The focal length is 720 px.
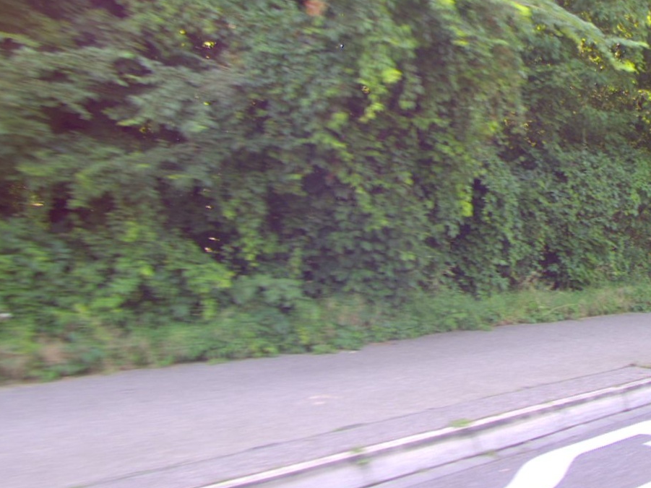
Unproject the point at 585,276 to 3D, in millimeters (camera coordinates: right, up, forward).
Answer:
(4893, -577, 13138)

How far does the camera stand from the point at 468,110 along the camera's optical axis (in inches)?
390

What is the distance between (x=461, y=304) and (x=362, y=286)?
162 centimetres

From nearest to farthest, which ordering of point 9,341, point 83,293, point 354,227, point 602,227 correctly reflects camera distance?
1. point 9,341
2. point 83,293
3. point 354,227
4. point 602,227

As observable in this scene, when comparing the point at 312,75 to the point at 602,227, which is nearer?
the point at 312,75

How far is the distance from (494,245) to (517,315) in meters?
1.74

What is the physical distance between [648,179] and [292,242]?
808cm

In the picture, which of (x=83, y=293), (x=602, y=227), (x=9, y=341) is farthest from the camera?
(x=602, y=227)

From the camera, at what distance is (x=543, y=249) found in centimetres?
1274

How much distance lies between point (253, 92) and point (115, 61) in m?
1.55

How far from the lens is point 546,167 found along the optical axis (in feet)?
43.8

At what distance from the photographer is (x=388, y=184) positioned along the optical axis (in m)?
9.36

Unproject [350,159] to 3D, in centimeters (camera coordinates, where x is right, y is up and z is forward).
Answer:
(32, 102, 899)

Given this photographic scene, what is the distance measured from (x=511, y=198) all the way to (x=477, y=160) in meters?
1.69

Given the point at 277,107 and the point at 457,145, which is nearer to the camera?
the point at 277,107

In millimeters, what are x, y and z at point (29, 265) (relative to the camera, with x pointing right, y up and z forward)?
(-2994, -206, 7584)

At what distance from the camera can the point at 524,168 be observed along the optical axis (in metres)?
13.7

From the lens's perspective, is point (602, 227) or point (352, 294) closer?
point (352, 294)

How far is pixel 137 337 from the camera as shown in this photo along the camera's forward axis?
24.5 ft

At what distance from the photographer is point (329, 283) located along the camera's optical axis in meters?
9.97

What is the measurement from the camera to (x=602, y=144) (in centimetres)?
1618

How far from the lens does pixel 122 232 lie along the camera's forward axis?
785cm

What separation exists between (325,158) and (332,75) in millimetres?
1356
